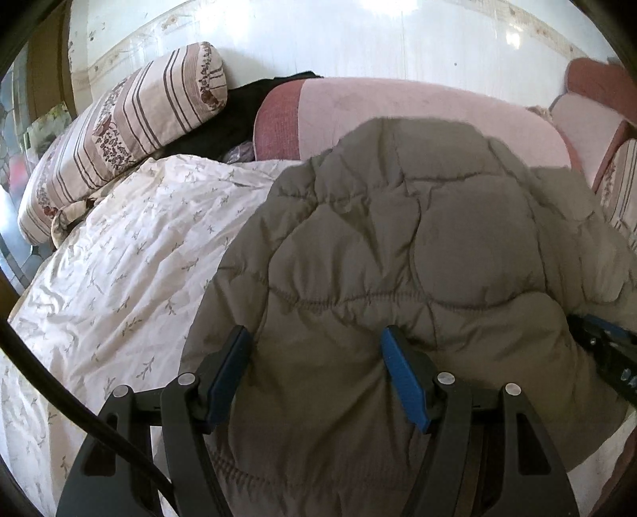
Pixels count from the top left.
Relative to the camera, the surface at (x=176, y=288) sits at a depth of 24.2 cm.
Relative to the camera, the pink cushion at (x=418, y=112) sits at a depth of 34.2 cm.
Relative to the camera, the white bedspread at (x=131, y=255) sits at a depth of 28.8 cm.
Relative to the camera, the surface at (x=373, y=415) sits at a depth of 9.2 cm.
